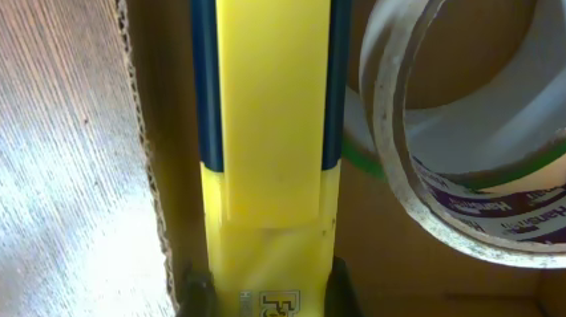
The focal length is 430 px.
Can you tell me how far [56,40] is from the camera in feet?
0.552

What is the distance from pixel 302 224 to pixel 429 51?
0.110m

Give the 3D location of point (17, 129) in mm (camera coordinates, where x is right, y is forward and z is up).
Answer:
(-118, 188, 13)

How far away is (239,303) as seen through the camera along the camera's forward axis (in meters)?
0.080

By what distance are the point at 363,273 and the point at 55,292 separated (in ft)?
0.538

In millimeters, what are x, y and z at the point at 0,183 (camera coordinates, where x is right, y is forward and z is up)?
(-135, 203, -12)

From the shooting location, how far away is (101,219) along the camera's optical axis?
8.19 inches

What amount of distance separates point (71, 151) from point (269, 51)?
0.160m

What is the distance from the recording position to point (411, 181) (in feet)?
0.341

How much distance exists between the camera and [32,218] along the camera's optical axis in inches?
8.31

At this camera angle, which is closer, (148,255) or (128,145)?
(128,145)

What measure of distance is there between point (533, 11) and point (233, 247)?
138 mm

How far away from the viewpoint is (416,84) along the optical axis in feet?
0.534

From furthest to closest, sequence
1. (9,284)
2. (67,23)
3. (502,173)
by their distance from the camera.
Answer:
(9,284) → (67,23) → (502,173)

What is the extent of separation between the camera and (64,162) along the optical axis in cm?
19.5

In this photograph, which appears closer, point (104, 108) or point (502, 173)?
point (502, 173)

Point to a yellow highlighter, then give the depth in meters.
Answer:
(267,96), 0.066 meters

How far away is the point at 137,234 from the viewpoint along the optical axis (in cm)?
21.1
